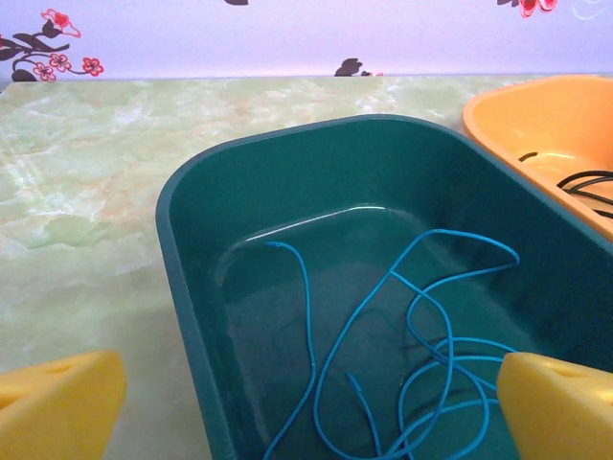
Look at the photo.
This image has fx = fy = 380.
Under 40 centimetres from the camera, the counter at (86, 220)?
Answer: Yep
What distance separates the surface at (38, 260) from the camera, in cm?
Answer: I'd estimate 21.4 centimetres.
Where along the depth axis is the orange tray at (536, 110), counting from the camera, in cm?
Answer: The depth is 27.4 centimetres.
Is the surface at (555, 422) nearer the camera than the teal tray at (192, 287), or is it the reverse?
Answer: Going with the surface at (555, 422).
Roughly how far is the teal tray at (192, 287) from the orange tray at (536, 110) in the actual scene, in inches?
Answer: roughly 10.8 inches
